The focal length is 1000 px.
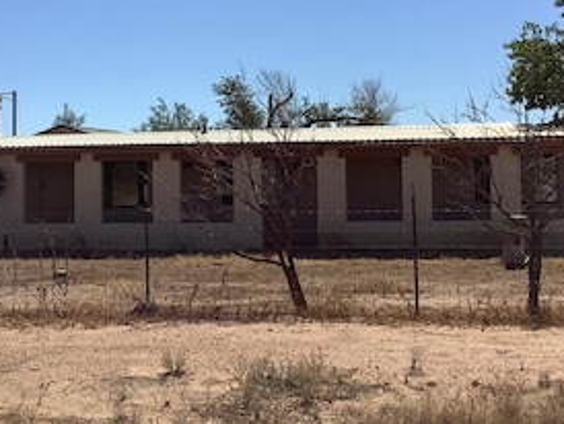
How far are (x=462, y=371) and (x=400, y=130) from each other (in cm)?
1962

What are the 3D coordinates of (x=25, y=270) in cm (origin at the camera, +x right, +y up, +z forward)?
(-529, -120, 2073)

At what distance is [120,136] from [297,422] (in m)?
23.5

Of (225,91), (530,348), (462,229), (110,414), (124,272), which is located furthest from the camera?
(225,91)

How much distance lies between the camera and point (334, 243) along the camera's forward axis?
26.4 meters

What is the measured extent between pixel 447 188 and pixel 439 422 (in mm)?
20077

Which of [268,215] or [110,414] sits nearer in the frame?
[110,414]

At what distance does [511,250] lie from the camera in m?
21.8

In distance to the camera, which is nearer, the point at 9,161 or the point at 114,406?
the point at 114,406

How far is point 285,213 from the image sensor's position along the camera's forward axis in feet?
43.3

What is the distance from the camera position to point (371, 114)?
4966 centimetres

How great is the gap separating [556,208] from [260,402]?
25.8ft

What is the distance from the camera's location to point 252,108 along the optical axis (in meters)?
44.6

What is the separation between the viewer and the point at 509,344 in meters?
10.6

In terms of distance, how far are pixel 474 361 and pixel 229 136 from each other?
16.7 m

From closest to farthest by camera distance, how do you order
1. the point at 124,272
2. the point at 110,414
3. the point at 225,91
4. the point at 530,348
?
the point at 110,414 → the point at 530,348 → the point at 124,272 → the point at 225,91

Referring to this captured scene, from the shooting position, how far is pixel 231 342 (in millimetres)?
10735

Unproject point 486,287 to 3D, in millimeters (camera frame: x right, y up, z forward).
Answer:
(3541, -1289, 17560)

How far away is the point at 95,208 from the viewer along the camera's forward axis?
27.3 meters

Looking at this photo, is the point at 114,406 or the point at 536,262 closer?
the point at 114,406

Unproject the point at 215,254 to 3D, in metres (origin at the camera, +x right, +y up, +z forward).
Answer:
(-1.69, -1.05, 25.43)

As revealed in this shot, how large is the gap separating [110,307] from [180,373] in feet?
14.0

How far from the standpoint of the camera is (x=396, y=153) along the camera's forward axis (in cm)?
2662
